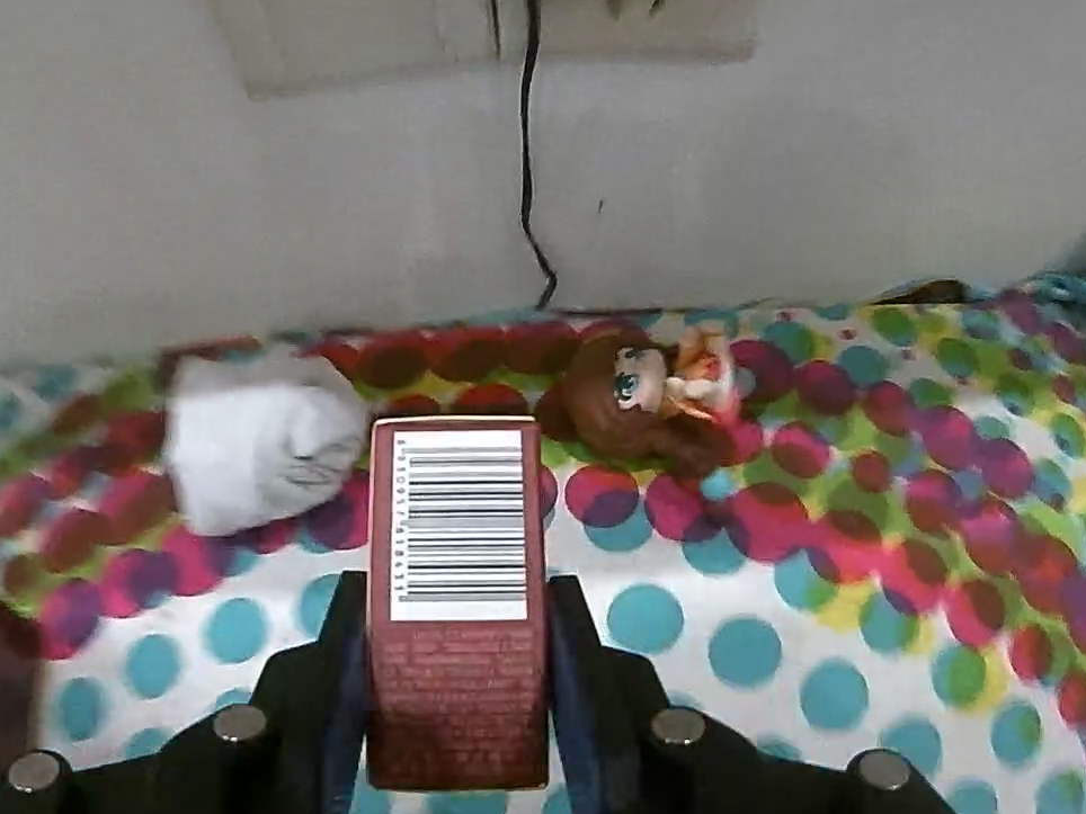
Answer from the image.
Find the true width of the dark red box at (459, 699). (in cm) ~2.6 cm
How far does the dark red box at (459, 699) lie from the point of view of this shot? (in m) ~0.095 m
